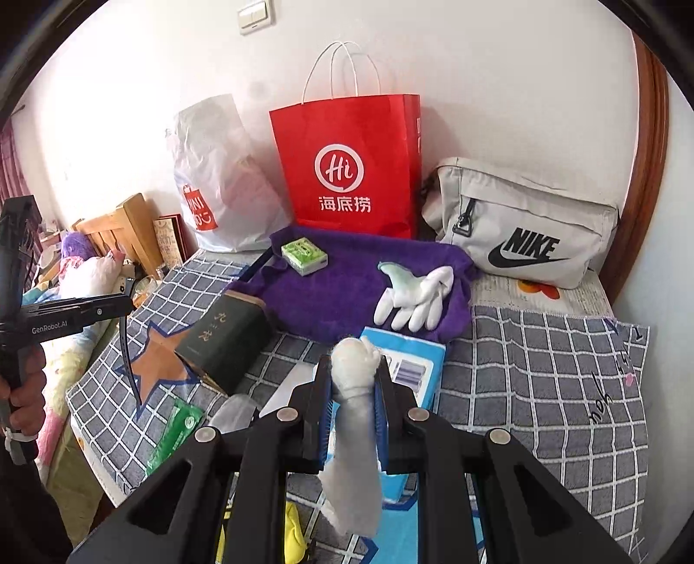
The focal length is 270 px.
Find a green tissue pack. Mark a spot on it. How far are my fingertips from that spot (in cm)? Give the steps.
Where the fingertips would meet: at (354, 368), depth ≈ 12.9 cm
Green tissue pack: at (303, 254), depth ≈ 44.4 cm
Ahead = object depth − fingertip depth = 44.4 − 12.9 = 31.5 cm
Right of the fingertips ≈ -8.3 cm
Down from the fingertips ≈ -10.5 cm
Straight-line distance = √(ahead² + right² + down²) = √(31.5² + (-8.3)² + (-10.5)²) = 34.2 cm
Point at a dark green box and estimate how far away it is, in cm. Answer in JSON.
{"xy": [225, 339], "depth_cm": 28.6}
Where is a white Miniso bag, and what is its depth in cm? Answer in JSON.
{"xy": [217, 195], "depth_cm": 40.6}
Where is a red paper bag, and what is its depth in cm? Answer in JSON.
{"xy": [347, 174], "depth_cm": 40.1}
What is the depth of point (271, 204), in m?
0.49
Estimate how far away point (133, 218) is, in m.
0.70
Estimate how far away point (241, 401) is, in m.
0.28
